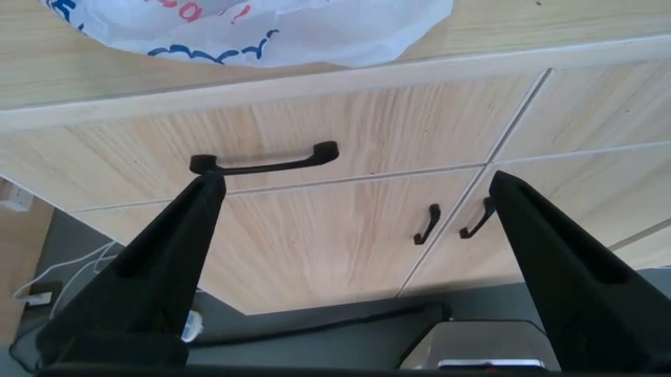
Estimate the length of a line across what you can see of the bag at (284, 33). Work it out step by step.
Actual span: about 18.1 cm
Edges: (85, 33), (424, 33)
Span in pixels = 424 - 85 = 339 px
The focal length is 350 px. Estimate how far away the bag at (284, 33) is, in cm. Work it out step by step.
Distance from the camera = focal length * actual span / span in pixels = 350 * 18.1 / 339 = 18.7 cm
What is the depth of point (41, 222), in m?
1.094
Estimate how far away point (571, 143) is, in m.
0.358
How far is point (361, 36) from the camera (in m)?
0.202
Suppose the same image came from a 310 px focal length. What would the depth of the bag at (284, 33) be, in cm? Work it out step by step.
Distance from the camera = focal length * actual span / span in pixels = 310 * 18.1 / 339 = 16.6 cm
